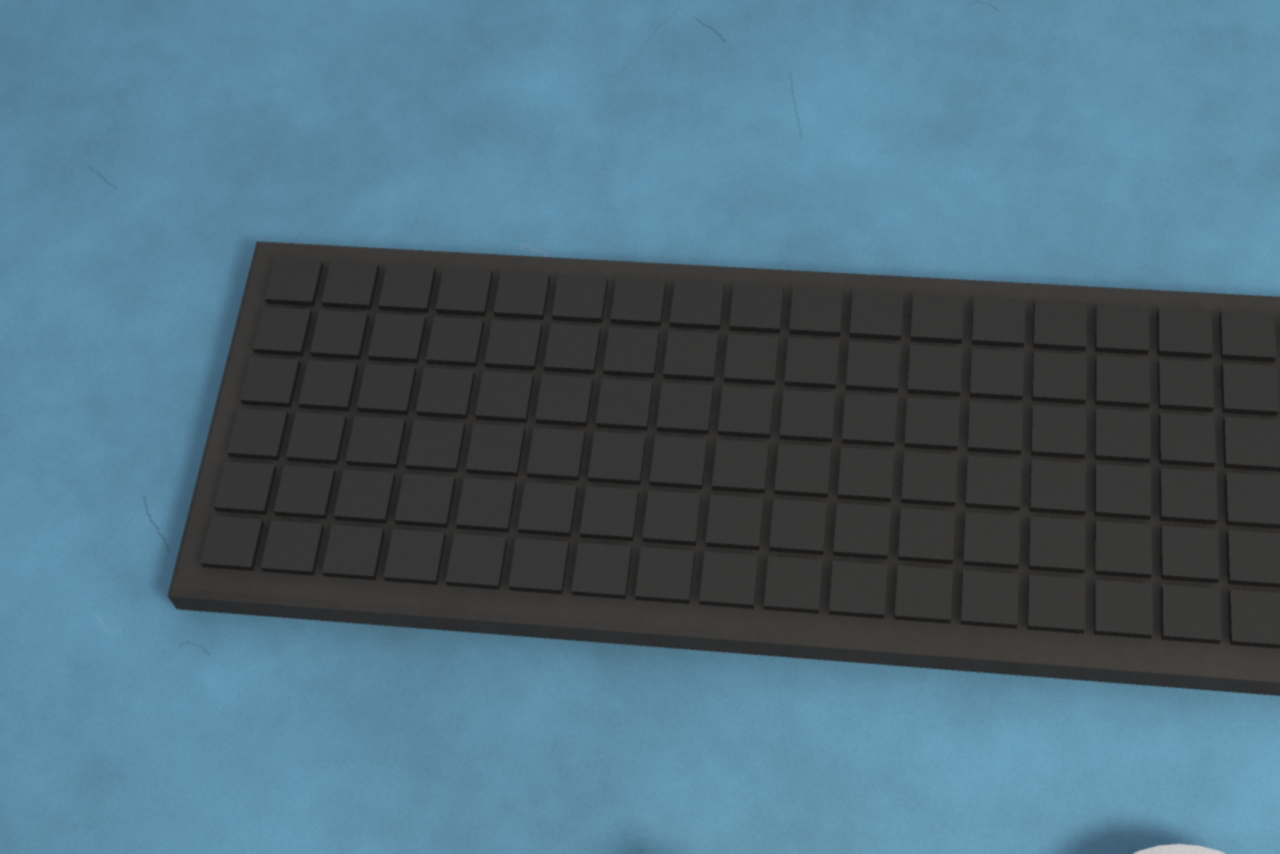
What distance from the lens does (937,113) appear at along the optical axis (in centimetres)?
66.8

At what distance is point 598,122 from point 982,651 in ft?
0.780

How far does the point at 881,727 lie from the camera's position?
0.563 metres

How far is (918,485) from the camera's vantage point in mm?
581

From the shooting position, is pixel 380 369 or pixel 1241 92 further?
pixel 1241 92

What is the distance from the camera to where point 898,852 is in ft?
1.787

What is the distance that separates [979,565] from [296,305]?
0.235m

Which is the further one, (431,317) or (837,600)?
(431,317)

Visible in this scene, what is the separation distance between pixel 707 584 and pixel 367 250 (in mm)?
168

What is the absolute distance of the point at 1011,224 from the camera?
2.112 feet

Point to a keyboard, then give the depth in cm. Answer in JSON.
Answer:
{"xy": [750, 463], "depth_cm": 58.9}

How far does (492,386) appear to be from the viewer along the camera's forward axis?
60.9cm

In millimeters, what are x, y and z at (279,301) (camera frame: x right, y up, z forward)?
(-118, 41, 632)

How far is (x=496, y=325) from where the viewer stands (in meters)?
0.620

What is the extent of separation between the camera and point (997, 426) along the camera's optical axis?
1.930 feet

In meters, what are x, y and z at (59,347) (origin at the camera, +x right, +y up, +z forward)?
(-0.194, 0.027, 0.649)

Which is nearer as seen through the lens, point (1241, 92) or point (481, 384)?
point (481, 384)

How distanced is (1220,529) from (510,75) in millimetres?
293
